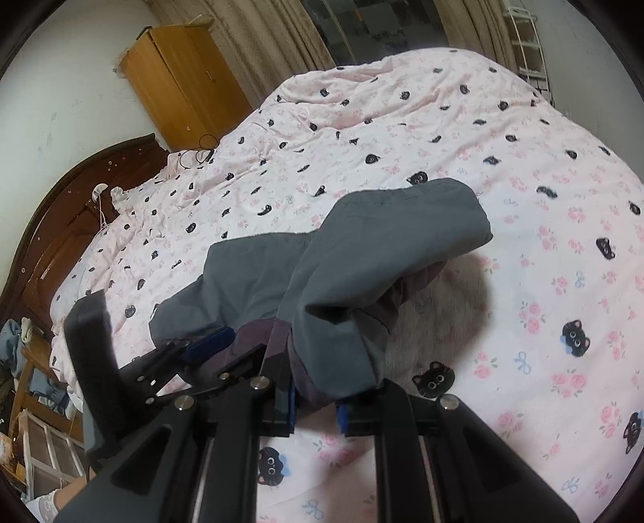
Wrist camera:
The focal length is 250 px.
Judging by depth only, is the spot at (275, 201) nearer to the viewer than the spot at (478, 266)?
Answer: no
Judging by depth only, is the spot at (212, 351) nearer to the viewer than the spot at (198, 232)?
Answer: yes
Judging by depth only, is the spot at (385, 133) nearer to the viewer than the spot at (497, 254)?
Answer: no
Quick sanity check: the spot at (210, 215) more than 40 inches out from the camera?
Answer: no
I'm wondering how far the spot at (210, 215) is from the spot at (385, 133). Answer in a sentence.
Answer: The distance of the spot at (385, 133) from the spot at (210, 215) is about 18.2 inches.
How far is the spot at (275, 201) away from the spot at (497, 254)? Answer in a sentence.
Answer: The distance separating the spot at (275, 201) and the spot at (497, 254) is roughly 15.0 inches.
